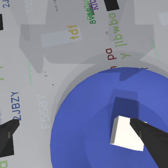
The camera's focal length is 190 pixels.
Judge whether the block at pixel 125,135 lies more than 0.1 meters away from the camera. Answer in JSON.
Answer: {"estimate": true}
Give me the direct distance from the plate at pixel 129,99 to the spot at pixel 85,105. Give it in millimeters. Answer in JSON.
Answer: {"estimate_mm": 54}
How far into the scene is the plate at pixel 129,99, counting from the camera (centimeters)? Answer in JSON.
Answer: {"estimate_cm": 23.2}
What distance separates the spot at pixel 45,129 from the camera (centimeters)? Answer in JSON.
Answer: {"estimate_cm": 22.3}
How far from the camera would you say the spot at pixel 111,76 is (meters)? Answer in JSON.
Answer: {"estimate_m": 0.229}
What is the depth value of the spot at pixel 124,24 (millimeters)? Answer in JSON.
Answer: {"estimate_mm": 270}
